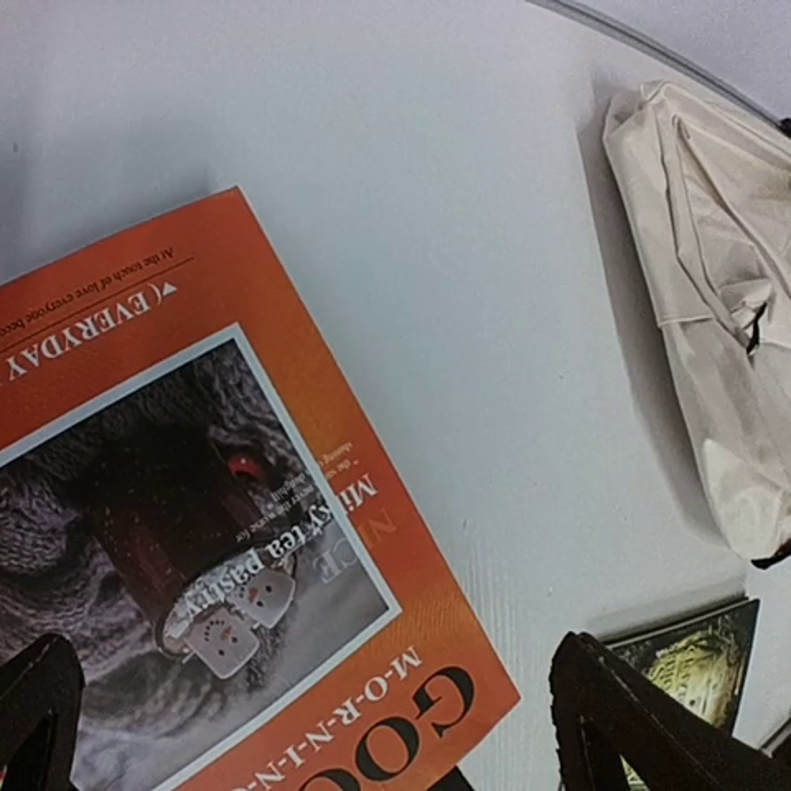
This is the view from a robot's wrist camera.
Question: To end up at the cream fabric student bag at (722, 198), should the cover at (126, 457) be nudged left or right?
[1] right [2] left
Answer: 1

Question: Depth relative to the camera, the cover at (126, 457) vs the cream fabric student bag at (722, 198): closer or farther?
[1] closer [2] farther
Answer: 1

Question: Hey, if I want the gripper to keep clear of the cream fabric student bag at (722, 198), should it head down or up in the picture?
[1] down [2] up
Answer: 1

